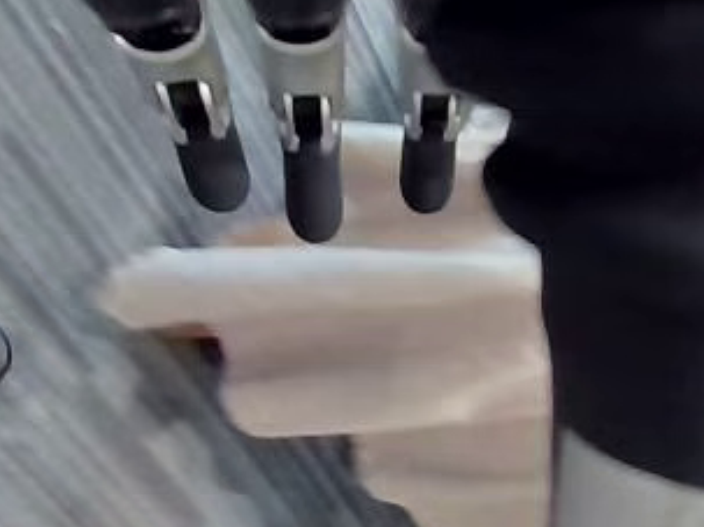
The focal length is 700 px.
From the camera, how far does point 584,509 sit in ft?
0.218

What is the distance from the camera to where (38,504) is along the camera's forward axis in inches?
23.15

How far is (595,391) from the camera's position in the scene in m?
0.061

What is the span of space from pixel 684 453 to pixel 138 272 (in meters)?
0.469

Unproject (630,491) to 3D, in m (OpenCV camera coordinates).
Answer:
(0.025, 0.021, 0.061)

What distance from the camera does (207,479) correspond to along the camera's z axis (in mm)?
692

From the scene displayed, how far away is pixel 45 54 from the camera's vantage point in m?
0.619

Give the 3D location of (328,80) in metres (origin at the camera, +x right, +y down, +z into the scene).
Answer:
(-0.004, -0.038, 0.152)

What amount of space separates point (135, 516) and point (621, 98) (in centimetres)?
67.6

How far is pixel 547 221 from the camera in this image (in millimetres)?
60

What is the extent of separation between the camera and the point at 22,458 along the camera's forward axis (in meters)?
0.583

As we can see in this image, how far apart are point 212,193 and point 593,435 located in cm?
13.7

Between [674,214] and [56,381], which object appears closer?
[674,214]

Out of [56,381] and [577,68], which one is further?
[56,381]

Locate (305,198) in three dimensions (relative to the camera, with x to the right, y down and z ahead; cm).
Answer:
(-1.2, -1.7, 18.7)

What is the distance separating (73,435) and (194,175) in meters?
0.509

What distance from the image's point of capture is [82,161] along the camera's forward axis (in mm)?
635

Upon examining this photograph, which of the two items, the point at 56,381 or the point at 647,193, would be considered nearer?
the point at 647,193

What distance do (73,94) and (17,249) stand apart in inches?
5.67

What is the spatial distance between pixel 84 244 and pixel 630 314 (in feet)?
2.066

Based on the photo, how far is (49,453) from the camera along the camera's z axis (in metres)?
0.598
